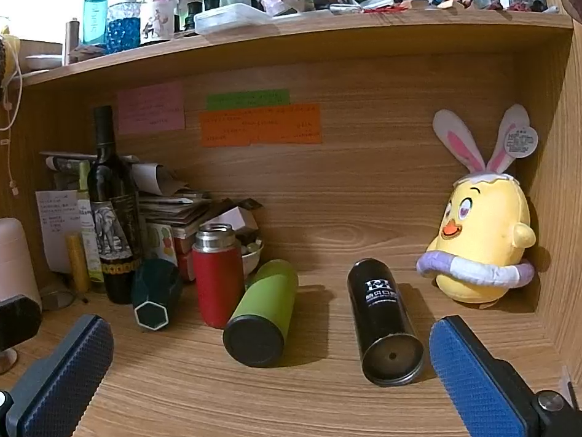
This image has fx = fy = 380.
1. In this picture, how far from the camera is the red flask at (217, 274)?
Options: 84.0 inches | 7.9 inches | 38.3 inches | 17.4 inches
17.4 inches
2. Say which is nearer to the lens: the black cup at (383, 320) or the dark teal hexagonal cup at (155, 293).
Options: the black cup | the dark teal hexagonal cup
the black cup
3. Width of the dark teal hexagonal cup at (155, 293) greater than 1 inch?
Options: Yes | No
Yes
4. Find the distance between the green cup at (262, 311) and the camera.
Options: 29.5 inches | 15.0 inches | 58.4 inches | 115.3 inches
15.0 inches
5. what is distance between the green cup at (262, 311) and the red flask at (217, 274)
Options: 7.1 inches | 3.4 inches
3.4 inches
